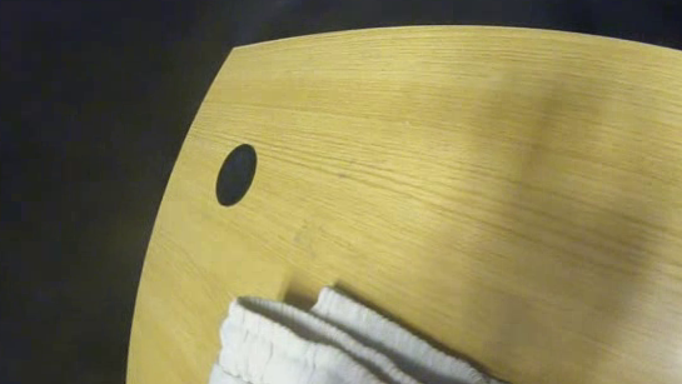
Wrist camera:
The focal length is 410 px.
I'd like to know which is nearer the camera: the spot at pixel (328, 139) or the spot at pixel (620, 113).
the spot at pixel (620, 113)

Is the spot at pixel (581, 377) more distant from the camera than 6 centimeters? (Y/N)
Y

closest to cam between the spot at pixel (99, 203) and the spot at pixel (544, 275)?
the spot at pixel (544, 275)

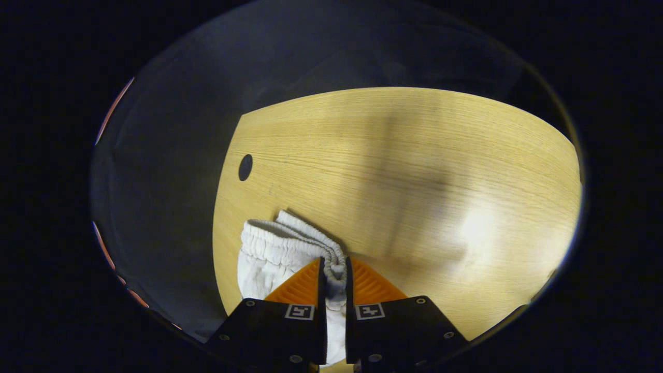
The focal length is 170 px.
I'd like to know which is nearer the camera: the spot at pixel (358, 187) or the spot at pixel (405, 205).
the spot at pixel (405, 205)

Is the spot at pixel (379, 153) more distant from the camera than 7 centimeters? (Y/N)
Y

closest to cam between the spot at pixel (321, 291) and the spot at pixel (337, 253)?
the spot at pixel (321, 291)

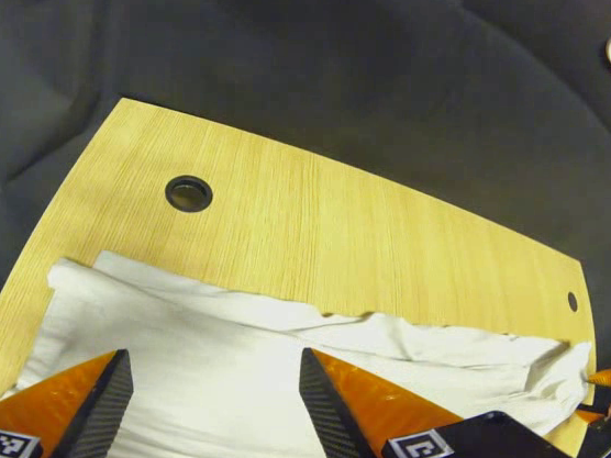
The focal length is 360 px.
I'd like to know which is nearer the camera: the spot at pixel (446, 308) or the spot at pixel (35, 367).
the spot at pixel (35, 367)

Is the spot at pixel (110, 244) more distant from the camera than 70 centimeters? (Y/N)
N

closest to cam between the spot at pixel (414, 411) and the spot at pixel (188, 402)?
the spot at pixel (414, 411)

